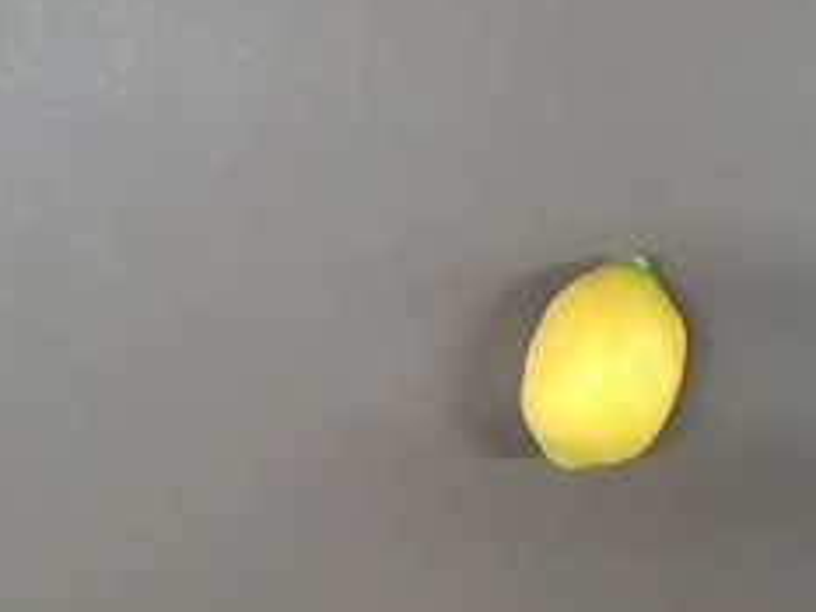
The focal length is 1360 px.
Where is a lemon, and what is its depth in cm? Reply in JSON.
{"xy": [607, 347], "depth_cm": 54.7}
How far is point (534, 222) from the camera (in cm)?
60.0
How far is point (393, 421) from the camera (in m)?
0.60
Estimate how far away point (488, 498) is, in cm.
60.6
